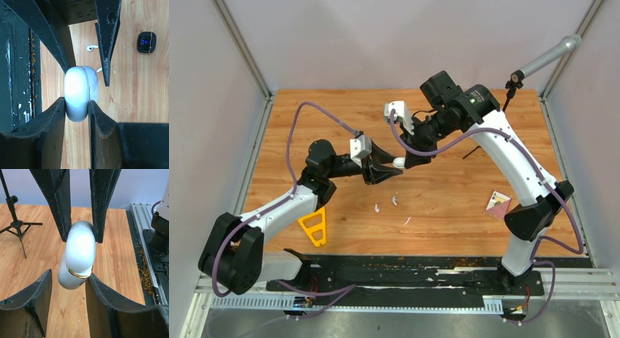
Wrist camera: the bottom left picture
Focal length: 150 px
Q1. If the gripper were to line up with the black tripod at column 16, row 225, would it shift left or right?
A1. Left

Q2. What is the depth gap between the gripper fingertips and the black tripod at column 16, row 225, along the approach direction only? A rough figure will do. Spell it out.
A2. Thirty-two centimetres

